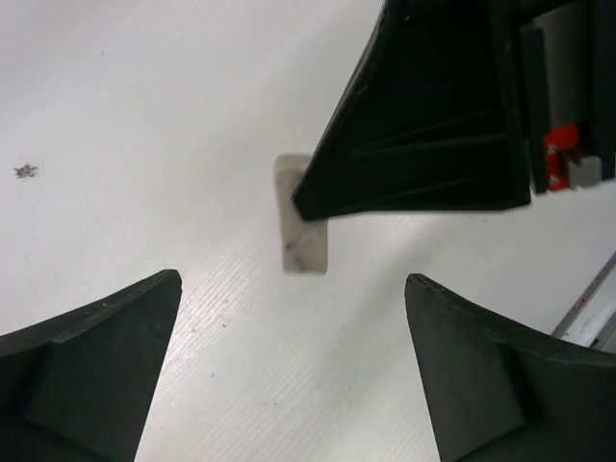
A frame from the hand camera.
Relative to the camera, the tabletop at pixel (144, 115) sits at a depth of 0.357 meters.
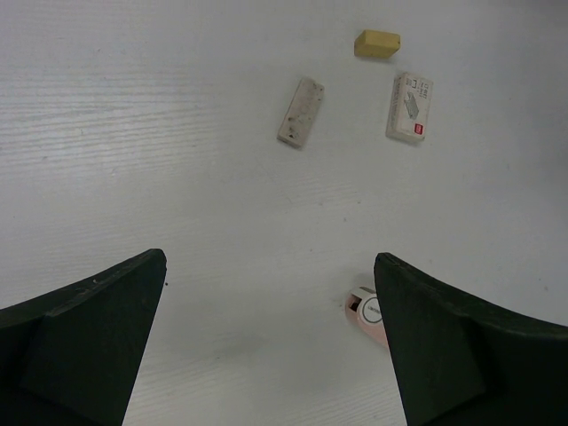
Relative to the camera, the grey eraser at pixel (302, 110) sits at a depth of 0.275 meters.
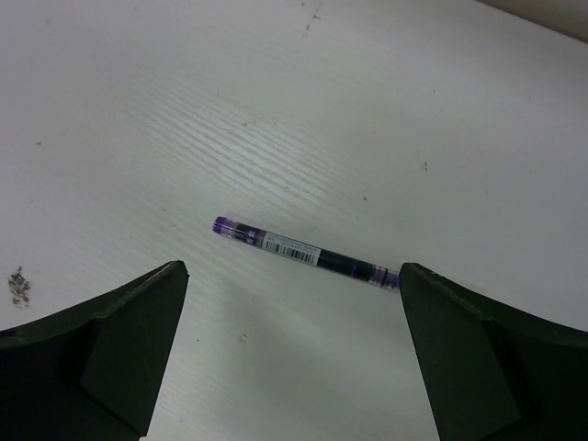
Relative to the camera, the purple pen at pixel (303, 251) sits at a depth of 0.189 meters.
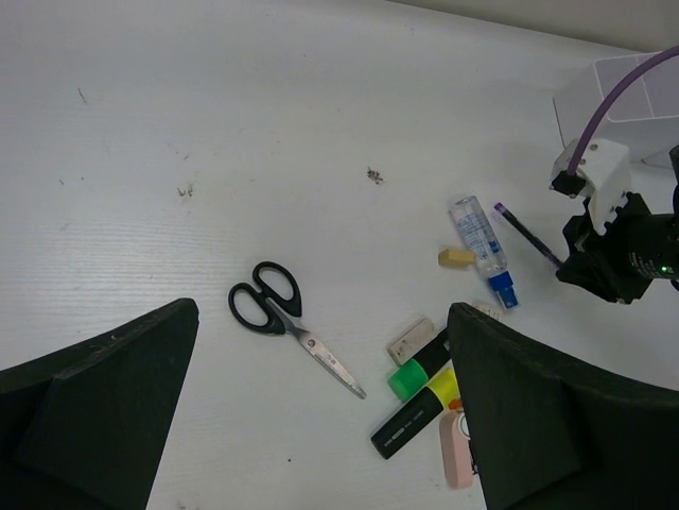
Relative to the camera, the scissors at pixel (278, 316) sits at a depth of 0.376 meters.
